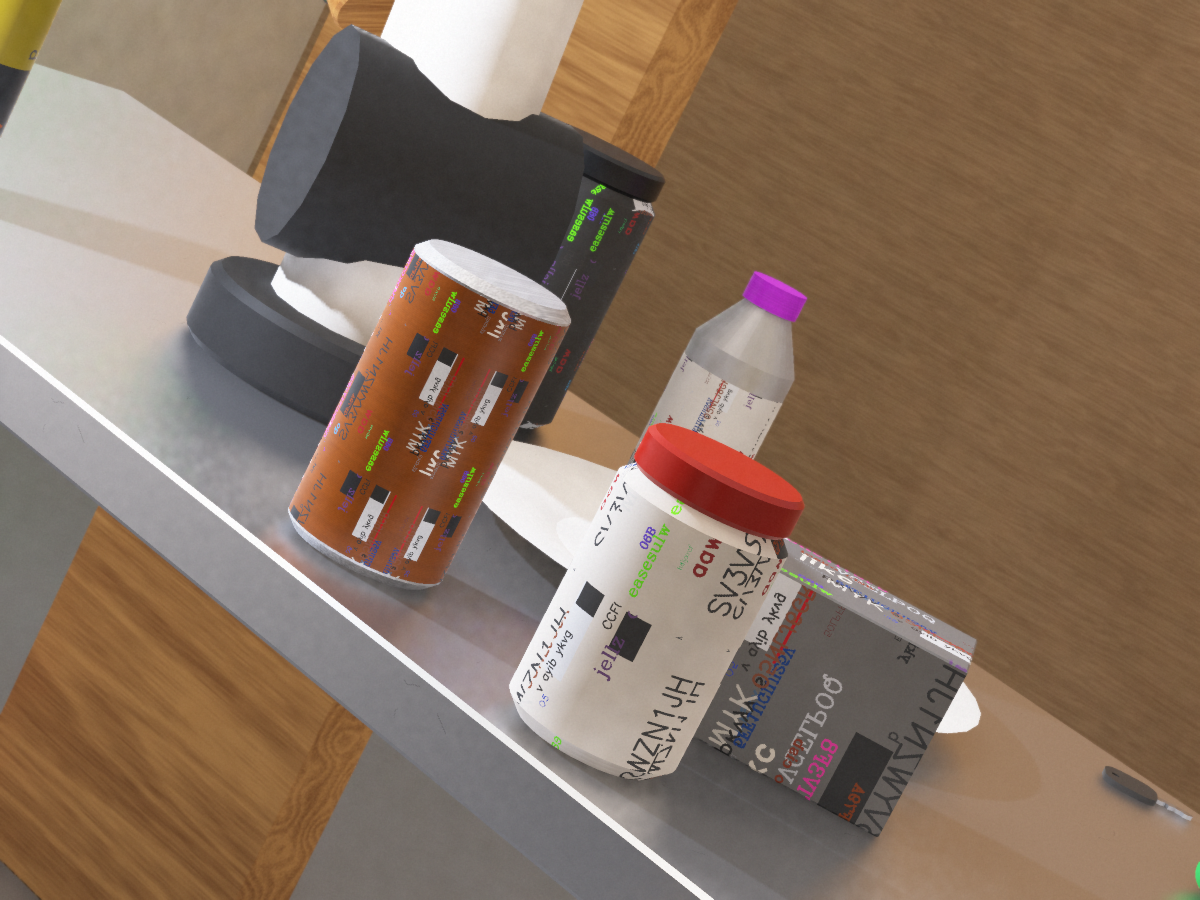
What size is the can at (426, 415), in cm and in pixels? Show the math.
Real size ≈ 13.1 cm
Endpoints: (350, 569), (502, 264)
Size in pixels = √((502 − 350)² + (569 − 264)²) = 341 px
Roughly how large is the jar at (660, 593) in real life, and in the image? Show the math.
Real size ≈ 12.2 cm
Endpoints: (574, 758), (735, 451)
Size in pixels = √((735 − 574)² + (758 − 451)²) = 347 px
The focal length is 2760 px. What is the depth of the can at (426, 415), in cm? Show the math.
Depth = focal length × real size / size in pixels = 2760 × 13.1 / 341 = 106.0 cm
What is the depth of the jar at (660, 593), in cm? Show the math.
Depth = focal length × real size / size in pixels = 2760 × 12.2 / 347 = 97.0 cm
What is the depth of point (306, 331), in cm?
123.3
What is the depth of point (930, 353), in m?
4.667
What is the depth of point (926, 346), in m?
4.672
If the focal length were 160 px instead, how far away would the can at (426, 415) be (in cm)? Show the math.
Depth = focal length × real size / size in pixels = 160 × 13.1 / 341 = 6.1 cm
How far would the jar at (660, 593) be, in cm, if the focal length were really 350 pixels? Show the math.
Depth = focal length × real size / size in pixels = 350 × 12.2 / 347 = 12.3 cm
